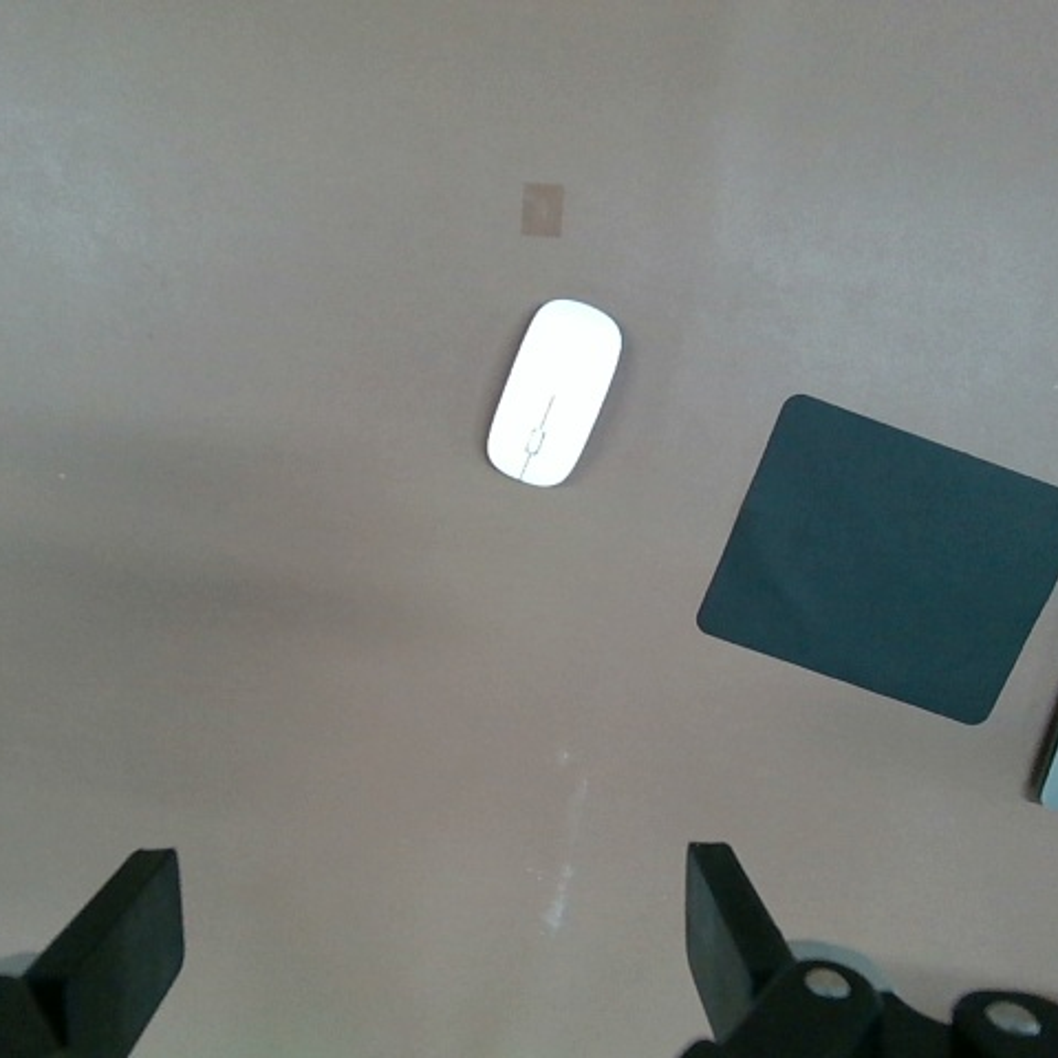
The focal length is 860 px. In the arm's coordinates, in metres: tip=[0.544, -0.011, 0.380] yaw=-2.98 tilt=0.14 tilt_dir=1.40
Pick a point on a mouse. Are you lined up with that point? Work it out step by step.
Mouse: pixel (565, 362)
Spot straight below the gripper: (502, 503)
Error right in the picture ≈ 0.040 m
Error up in the picture ≈ 0.088 m
Picture right, in the arm's axes = (cos(yaw), sin(yaw)) = (cos(-2.98), sin(-2.98)) = (-0.987, -0.161)
Picture up, in the arm's axes = (-sin(yaw), cos(yaw)) = (0.161, -0.987)
Move = error right * picture right + error up * picture up = 0.040 * (-0.987, -0.161) + 0.088 * (0.161, -0.987) = (-0.025, -0.093) m
New position = tip + move = (0.544, -0.011) + (-0.025, -0.093) = (0.519, -0.104) m
Distance to move = sqrt((-0.025)^2 + (-0.093)^2) = 0.096 m
Lined up (within 0.02 m)? 0.096 >= 0.02, so no
